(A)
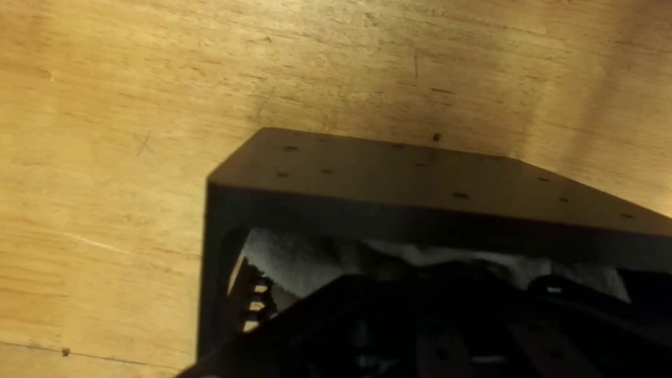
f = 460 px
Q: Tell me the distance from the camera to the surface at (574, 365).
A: about 8.4 cm
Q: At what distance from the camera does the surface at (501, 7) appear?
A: about 22.8 cm
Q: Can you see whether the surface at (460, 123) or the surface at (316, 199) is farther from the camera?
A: the surface at (460, 123)
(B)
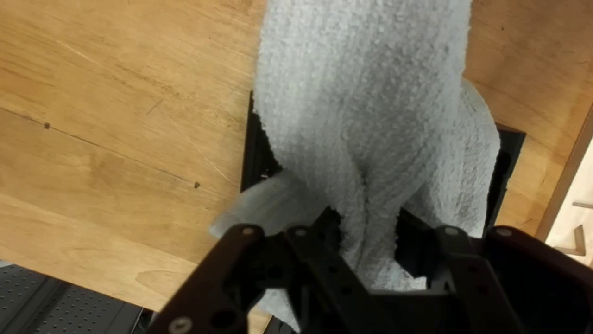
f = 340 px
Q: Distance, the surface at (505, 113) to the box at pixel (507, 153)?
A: about 15.3 cm
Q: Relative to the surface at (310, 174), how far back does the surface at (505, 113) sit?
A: about 14.1 cm
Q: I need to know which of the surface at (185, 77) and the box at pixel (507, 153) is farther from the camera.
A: the surface at (185, 77)
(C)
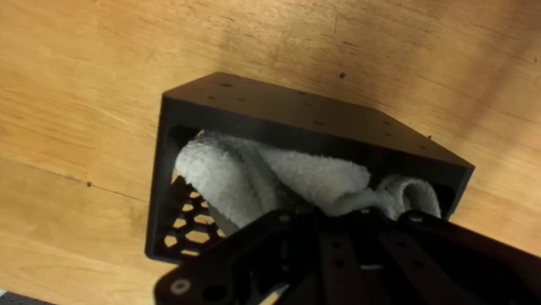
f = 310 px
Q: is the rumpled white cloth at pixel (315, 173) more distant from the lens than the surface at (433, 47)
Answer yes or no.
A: no
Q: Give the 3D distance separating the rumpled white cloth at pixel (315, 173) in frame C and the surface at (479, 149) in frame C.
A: about 20.8 cm
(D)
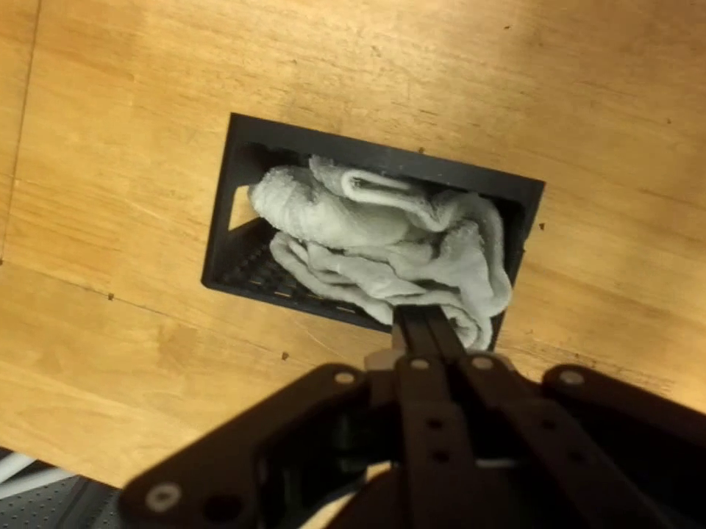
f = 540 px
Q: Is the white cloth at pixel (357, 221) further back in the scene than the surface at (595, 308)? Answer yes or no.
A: no
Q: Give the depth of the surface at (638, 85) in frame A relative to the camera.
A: about 23.9 cm
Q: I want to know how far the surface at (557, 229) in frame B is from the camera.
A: about 32.1 cm
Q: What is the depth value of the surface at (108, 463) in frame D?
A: about 40.8 cm
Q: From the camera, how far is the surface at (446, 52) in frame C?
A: about 24.1 cm
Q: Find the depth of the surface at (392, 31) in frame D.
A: about 33.9 cm
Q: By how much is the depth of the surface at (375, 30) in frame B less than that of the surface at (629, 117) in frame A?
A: 10.5 cm
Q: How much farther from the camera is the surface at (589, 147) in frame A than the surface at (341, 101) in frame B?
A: 10.0 cm
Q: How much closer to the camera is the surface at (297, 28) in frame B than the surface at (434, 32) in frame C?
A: 9.4 cm
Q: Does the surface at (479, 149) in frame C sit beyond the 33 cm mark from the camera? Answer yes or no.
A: no
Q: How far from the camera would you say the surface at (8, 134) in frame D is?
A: about 36.4 cm
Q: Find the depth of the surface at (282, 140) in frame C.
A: about 13.2 cm
